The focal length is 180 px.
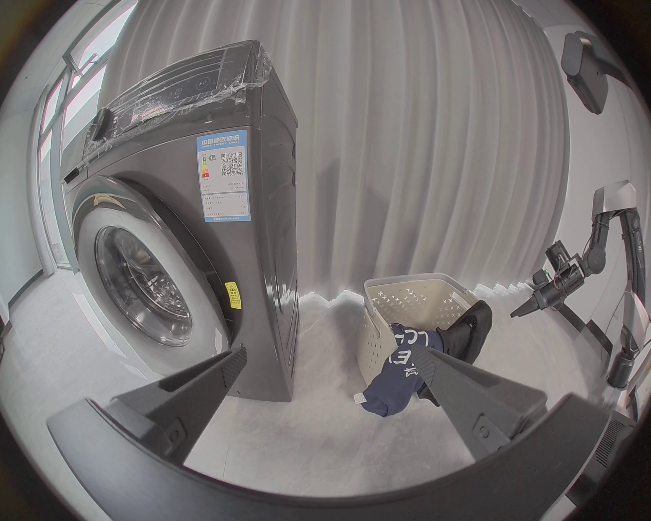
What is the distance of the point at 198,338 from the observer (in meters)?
0.27

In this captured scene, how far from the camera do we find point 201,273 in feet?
0.69

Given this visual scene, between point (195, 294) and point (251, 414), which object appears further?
point (251, 414)

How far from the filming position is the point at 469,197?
75.6 cm

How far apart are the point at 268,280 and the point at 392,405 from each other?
443mm

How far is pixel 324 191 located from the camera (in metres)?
0.74

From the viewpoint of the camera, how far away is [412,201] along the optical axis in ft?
2.54

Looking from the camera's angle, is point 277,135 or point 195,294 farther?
point 277,135

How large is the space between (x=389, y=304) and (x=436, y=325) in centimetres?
25.0

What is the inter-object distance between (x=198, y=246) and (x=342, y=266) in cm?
76.2

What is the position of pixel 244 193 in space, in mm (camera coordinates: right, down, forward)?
(-98, -81, 194)

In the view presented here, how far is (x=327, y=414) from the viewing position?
46.3cm

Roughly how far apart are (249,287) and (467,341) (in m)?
0.57

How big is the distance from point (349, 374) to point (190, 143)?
77.4cm

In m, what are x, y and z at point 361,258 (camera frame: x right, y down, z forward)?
(0.192, -0.009, 0.926)

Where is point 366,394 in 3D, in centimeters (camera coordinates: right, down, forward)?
(11.0, 35.9, 39.3)

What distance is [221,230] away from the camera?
0.702 ft

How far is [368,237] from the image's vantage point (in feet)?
2.81

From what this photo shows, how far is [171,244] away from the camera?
0.596 feet

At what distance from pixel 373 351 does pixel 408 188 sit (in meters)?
0.72

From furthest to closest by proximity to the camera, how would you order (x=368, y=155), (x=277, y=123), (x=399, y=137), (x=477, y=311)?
(x=368, y=155)
(x=399, y=137)
(x=477, y=311)
(x=277, y=123)

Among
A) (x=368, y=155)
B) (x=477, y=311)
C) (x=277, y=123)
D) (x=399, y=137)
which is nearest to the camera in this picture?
(x=277, y=123)

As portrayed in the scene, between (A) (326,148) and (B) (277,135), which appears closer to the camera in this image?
(B) (277,135)
